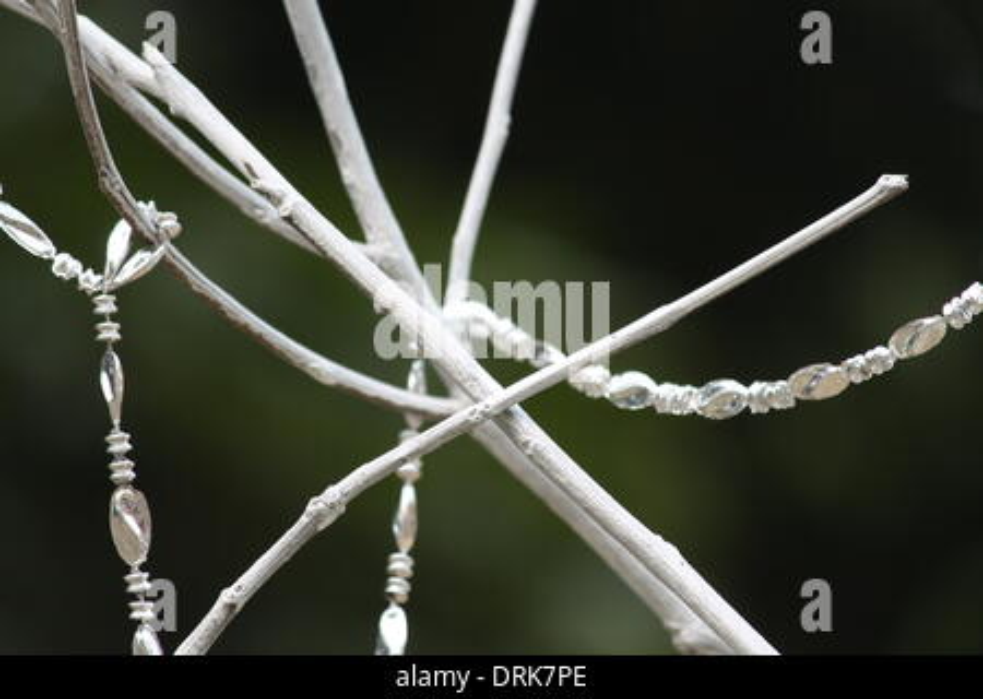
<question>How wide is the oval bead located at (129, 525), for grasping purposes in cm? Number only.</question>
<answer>0.7</answer>
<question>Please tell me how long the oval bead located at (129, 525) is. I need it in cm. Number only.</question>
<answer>1.5</answer>
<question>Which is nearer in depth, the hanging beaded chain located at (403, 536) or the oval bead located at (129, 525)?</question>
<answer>oval bead</answer>
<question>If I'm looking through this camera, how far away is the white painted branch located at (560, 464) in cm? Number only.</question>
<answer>41.9</answer>
